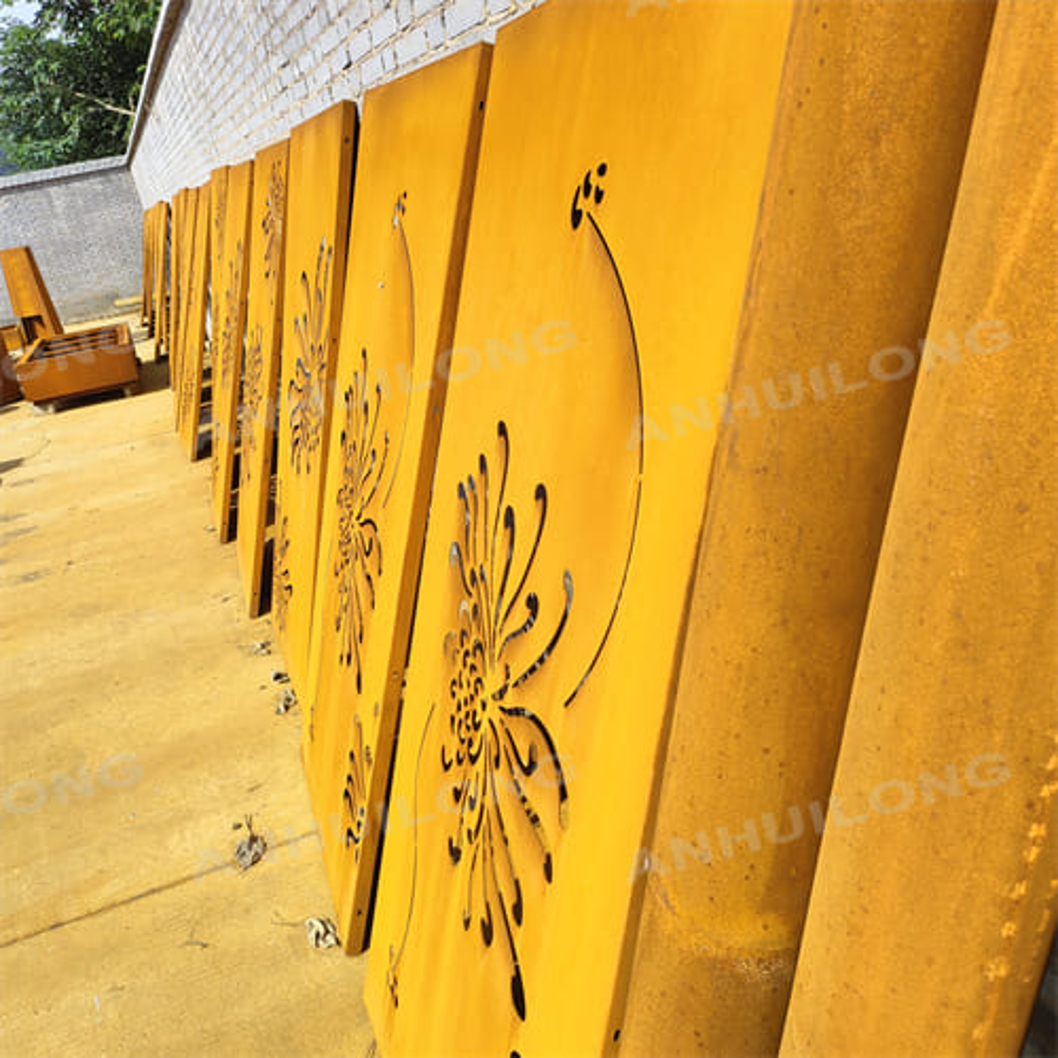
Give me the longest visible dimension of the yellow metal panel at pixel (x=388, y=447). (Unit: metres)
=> Approximately 1.7 m.
